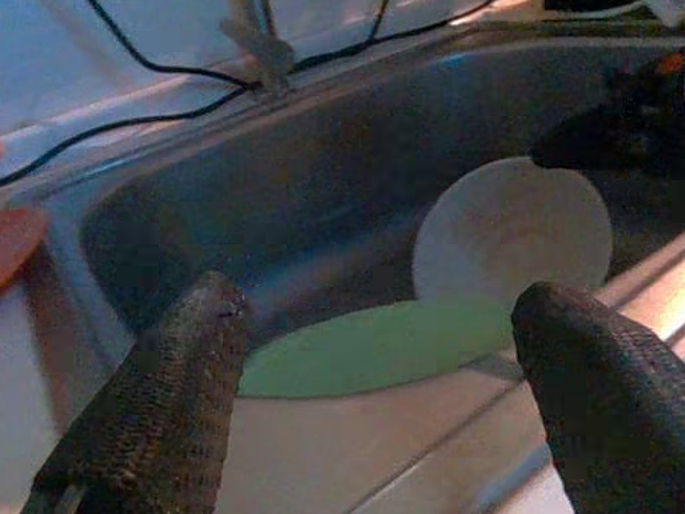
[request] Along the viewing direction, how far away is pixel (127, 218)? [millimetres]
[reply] 406
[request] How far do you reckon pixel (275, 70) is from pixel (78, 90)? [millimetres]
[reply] 174
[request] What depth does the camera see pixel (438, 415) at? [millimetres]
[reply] 154
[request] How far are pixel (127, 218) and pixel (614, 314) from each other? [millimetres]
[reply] 385
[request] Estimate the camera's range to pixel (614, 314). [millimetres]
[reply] 83
